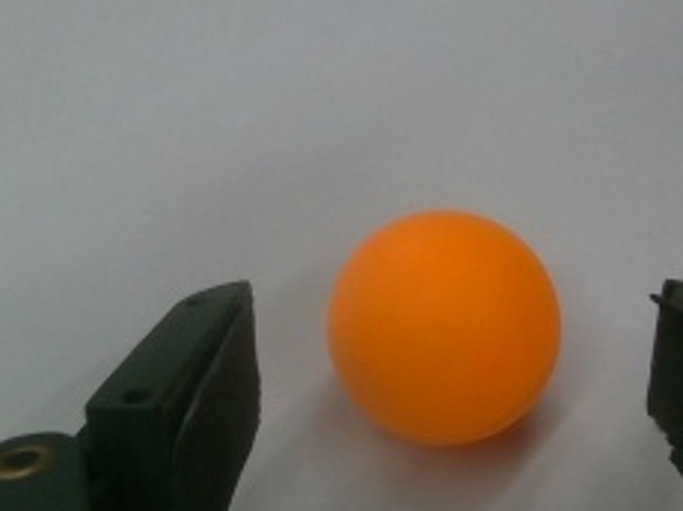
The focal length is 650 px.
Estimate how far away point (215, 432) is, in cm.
7.8
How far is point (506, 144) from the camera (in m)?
0.169
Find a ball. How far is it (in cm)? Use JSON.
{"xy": [446, 325], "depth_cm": 9.5}
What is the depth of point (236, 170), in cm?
15.9
